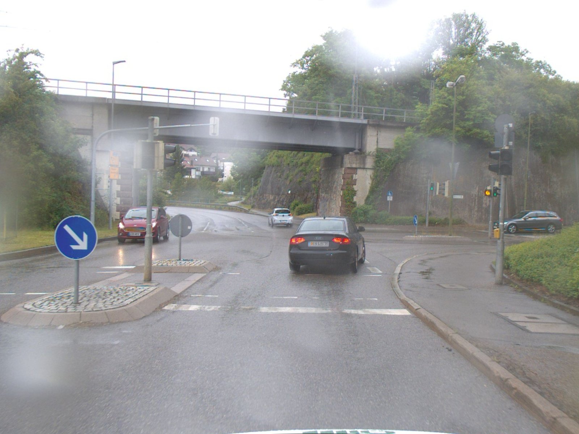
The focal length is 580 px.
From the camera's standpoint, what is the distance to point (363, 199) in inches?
1892

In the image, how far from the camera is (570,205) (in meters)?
43.2

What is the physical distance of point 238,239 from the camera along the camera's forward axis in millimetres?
30454

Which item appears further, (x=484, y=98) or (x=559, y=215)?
(x=484, y=98)

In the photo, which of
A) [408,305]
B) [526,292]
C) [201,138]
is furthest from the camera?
[201,138]

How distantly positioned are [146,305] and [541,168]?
4023cm

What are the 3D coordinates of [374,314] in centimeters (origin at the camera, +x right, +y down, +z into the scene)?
(131, 142, 894)

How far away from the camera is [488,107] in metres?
42.9

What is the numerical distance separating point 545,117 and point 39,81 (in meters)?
35.8

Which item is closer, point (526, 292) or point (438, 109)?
point (526, 292)

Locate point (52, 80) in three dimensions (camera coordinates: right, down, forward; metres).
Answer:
(-16.96, -9.33, 42.80)

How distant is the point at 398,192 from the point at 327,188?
8686 millimetres

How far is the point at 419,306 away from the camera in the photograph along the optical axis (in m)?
9.33

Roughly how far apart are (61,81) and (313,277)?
116 feet

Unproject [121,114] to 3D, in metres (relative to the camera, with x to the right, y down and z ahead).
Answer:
(-12.81, -7.42, 45.19)

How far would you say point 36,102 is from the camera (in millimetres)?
33860

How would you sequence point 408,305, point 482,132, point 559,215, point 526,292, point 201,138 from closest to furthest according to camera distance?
point 408,305, point 526,292, point 559,215, point 482,132, point 201,138

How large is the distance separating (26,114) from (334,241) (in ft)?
84.8

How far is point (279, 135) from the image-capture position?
156ft

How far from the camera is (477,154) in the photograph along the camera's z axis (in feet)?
143

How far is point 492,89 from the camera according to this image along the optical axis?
43937 mm

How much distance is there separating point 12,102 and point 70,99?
11.1 m
